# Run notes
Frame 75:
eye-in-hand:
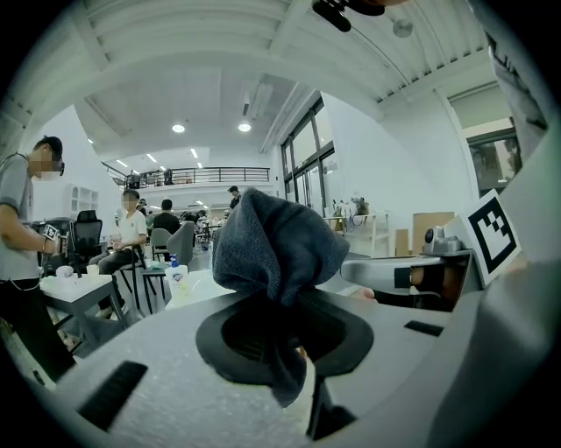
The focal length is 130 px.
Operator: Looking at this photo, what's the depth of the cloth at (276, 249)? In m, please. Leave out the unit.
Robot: 0.10
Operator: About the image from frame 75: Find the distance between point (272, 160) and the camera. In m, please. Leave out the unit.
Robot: 6.20
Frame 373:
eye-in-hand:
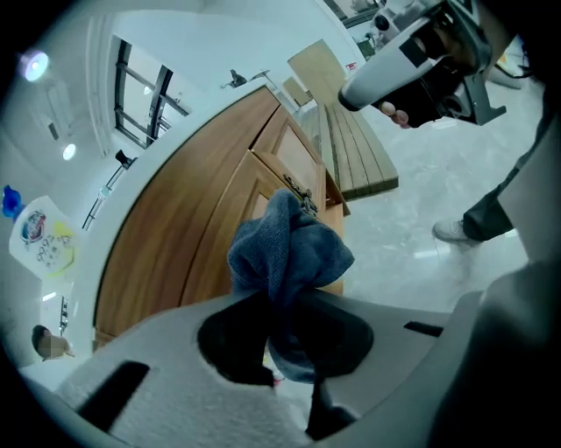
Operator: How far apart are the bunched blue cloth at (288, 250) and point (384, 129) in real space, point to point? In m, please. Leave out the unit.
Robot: 1.37
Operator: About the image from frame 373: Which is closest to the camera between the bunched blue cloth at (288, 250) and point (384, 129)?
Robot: bunched blue cloth at (288, 250)
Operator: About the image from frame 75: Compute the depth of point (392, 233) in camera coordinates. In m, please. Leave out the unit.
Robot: 1.75
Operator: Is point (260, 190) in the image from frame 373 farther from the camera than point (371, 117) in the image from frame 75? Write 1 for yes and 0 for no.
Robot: 0
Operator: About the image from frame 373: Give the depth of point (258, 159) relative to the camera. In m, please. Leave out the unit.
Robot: 0.21
